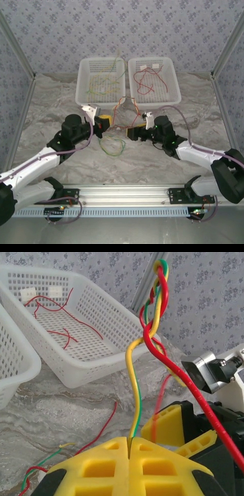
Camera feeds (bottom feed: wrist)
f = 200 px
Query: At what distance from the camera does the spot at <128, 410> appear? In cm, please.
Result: 41.6 centimeters.
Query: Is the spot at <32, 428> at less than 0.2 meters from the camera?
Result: No.
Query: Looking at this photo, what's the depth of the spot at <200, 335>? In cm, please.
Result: 72.5 centimeters.
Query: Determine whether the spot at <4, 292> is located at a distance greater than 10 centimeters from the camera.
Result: Yes.
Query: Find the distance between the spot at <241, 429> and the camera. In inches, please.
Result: 6.4 inches.
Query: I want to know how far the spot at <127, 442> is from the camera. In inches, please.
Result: 3.3 inches.
